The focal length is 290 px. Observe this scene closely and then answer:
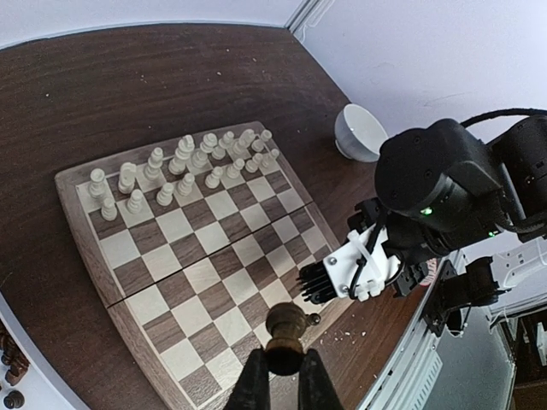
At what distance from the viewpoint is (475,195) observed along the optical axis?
16.3 cm

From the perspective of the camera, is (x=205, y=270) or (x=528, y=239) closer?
(x=528, y=239)

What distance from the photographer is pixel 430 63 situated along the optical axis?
1.796 feet

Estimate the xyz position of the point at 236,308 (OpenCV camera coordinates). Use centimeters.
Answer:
(-4.5, 9.5, 27.5)

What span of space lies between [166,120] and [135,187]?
13.0 centimetres

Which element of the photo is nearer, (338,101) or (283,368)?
(283,368)

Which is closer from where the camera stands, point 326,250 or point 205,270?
point 205,270

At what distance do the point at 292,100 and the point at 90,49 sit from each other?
37.3 centimetres

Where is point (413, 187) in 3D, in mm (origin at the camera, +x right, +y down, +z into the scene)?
(80, -16, 162)

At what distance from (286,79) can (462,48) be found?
0.408m

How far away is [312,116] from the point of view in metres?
0.534

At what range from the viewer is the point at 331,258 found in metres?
0.233

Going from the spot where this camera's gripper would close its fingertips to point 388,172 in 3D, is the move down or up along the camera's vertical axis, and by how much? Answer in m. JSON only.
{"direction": "up", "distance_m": 0.080}

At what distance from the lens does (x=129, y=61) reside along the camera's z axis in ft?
1.172

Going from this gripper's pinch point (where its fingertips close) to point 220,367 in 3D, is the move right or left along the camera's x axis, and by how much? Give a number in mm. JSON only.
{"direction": "left", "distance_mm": 58}

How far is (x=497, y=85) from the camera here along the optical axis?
465 millimetres

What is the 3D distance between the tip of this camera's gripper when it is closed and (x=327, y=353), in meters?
0.279

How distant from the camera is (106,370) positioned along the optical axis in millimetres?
204

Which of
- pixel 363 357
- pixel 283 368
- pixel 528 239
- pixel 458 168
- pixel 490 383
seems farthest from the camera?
pixel 490 383

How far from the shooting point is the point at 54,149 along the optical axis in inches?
9.96

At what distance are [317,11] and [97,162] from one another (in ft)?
2.334

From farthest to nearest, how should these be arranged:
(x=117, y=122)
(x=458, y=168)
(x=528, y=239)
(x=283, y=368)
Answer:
1. (x=117, y=122)
2. (x=528, y=239)
3. (x=458, y=168)
4. (x=283, y=368)

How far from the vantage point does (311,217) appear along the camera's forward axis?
0.381 meters

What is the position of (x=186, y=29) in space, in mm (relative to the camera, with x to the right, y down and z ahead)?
(-181, -353, 456)

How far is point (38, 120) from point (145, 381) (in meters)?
0.318

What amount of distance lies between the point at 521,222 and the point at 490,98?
0.514 metres

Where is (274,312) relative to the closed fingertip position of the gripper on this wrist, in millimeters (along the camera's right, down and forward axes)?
(-4, -14, 16)
